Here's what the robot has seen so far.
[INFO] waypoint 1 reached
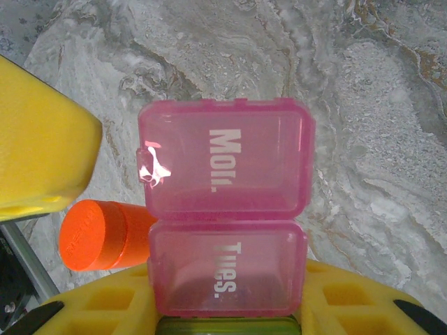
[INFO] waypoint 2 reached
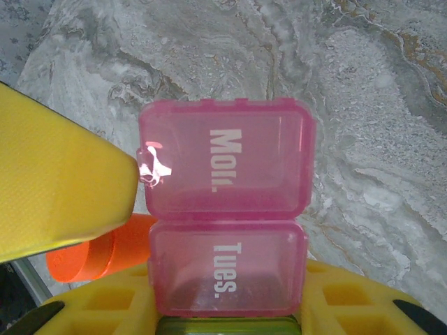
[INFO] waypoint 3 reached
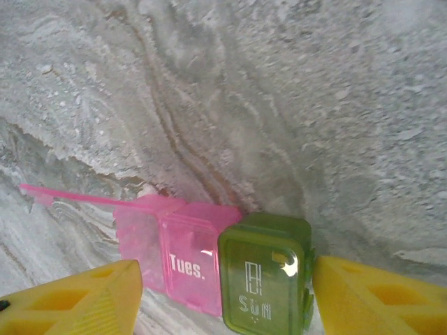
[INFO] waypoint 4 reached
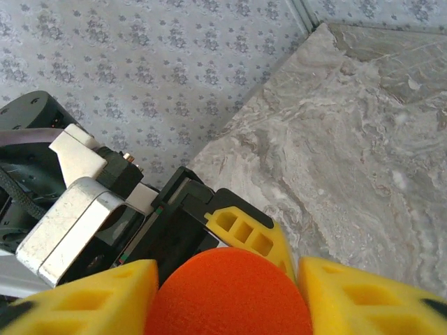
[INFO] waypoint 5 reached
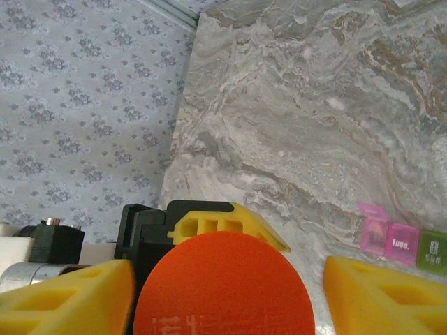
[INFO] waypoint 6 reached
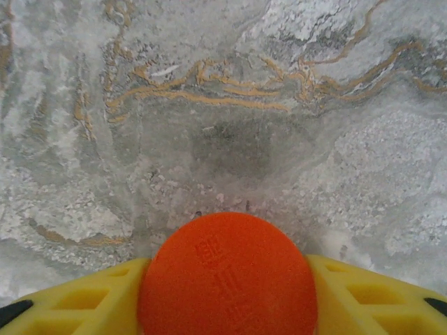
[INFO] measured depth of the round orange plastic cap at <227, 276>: 80mm.
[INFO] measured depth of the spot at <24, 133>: 102mm.
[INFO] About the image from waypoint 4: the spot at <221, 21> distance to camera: 672mm.
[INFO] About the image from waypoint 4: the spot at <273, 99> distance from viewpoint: 664mm.
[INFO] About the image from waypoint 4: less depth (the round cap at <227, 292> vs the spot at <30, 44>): The round cap at <227, 292>.
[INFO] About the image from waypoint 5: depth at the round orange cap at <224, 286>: 81mm.
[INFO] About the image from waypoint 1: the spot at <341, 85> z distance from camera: 243mm.
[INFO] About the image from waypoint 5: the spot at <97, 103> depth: 656mm.
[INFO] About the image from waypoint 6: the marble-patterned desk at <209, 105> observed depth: 101mm.
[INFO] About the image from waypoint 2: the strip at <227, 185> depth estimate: 63mm.
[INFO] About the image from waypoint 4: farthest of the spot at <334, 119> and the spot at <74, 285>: The spot at <334, 119>.
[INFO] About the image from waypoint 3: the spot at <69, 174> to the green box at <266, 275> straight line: 145mm.
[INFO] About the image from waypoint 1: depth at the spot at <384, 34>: 236mm.
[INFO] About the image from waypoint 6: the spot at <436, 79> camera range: 99mm.
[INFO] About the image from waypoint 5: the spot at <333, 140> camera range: 391mm.
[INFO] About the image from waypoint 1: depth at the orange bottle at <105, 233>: 184mm.
